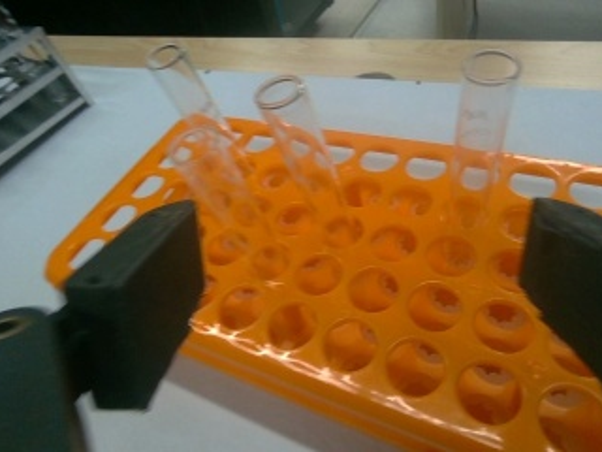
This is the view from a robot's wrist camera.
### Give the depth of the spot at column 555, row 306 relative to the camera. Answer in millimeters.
82

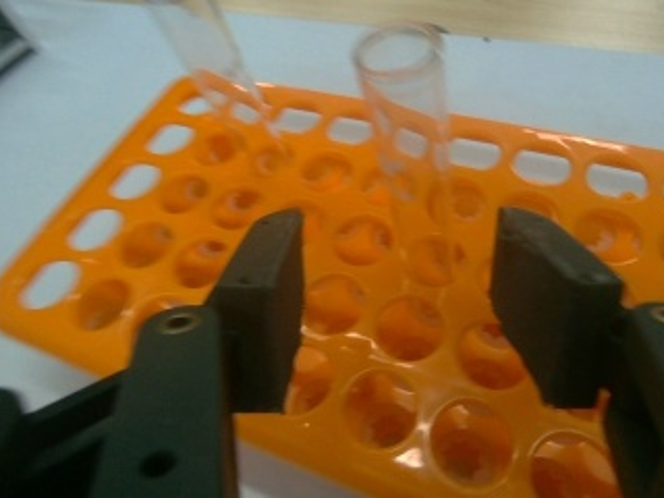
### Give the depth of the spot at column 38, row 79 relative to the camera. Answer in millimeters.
309

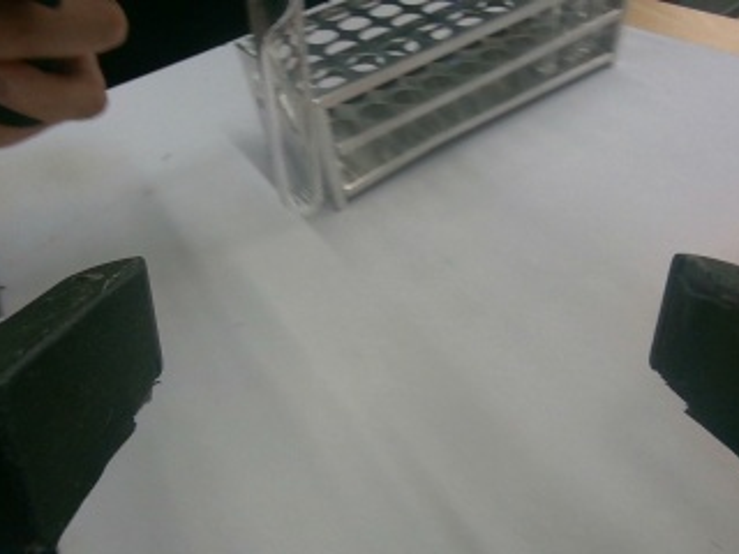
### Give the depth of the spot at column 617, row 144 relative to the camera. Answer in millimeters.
309

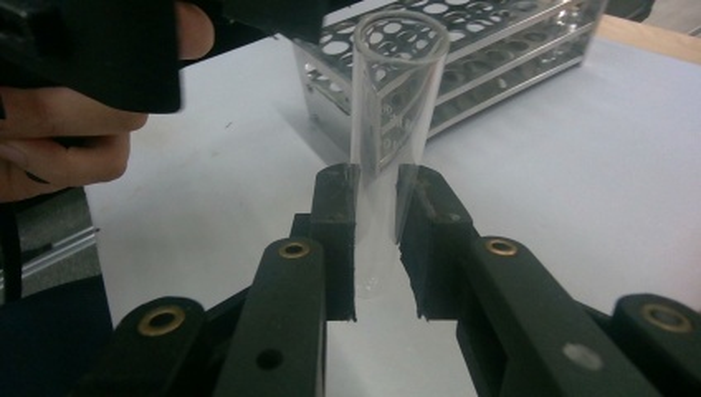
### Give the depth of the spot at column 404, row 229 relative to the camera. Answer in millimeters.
92

